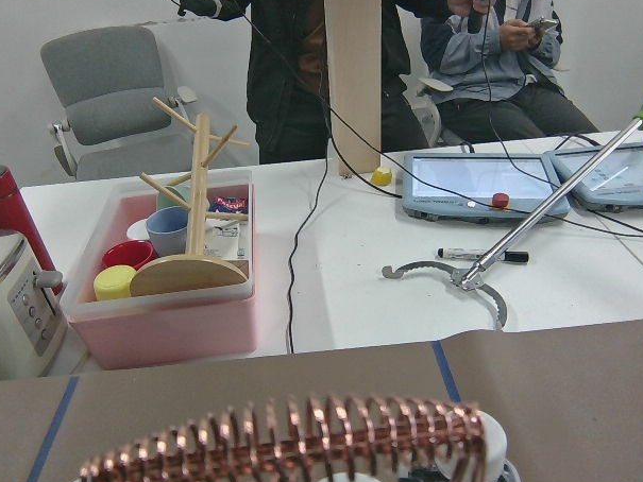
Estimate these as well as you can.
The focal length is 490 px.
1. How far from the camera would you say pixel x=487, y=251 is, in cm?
Approximately 81.0 centimetres.
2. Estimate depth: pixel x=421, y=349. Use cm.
Approximately 54.2 centimetres.
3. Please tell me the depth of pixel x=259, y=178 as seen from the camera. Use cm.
Approximately 111.2 centimetres.
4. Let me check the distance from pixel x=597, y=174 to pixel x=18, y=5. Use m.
Approximately 2.176 metres.
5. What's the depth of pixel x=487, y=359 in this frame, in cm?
Approximately 52.4 centimetres.
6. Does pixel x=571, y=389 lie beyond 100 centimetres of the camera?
No.
